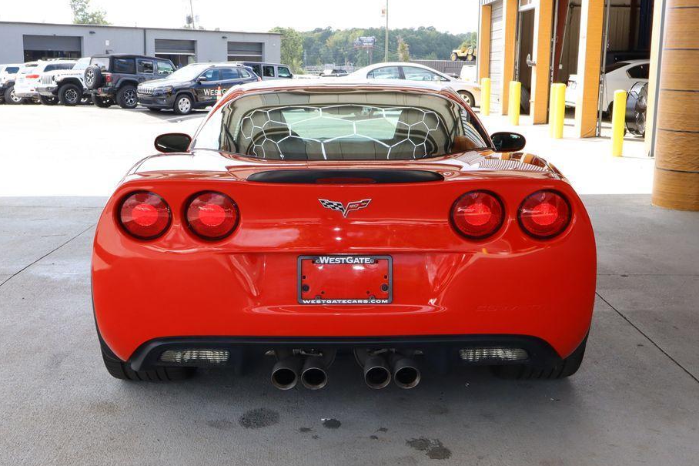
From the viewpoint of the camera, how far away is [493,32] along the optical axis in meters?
25.2

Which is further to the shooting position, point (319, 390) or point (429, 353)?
point (319, 390)

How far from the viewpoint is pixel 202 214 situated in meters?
2.80

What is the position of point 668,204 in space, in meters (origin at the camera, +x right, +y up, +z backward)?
(3.14, 0.28, -7.87)

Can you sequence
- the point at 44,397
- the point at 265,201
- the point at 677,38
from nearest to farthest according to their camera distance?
the point at 265,201
the point at 44,397
the point at 677,38

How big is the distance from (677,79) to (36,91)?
2503 centimetres

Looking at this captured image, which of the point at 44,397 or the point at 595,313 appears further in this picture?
the point at 595,313

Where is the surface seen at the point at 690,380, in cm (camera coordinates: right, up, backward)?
(152, -65, -356)

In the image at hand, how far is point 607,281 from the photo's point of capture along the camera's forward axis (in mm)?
5237

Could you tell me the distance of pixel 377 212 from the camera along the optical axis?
2.76m

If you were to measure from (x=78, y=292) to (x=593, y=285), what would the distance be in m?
3.29

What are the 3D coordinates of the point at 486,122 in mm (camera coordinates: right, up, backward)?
(3533, 2867, -20597)

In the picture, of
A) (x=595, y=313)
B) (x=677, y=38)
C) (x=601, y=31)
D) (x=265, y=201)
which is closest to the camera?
(x=265, y=201)

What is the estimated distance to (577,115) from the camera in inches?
615

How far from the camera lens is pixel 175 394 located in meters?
3.38

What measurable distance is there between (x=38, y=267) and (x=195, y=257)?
10.8ft

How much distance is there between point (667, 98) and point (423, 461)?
6195 millimetres

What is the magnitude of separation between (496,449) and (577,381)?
815mm

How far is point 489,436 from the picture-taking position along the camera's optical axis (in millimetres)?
2998

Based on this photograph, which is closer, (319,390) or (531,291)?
(531,291)

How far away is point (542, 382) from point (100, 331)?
1.89 meters

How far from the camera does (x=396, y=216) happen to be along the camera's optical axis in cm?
276

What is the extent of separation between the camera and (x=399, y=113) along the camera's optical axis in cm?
395
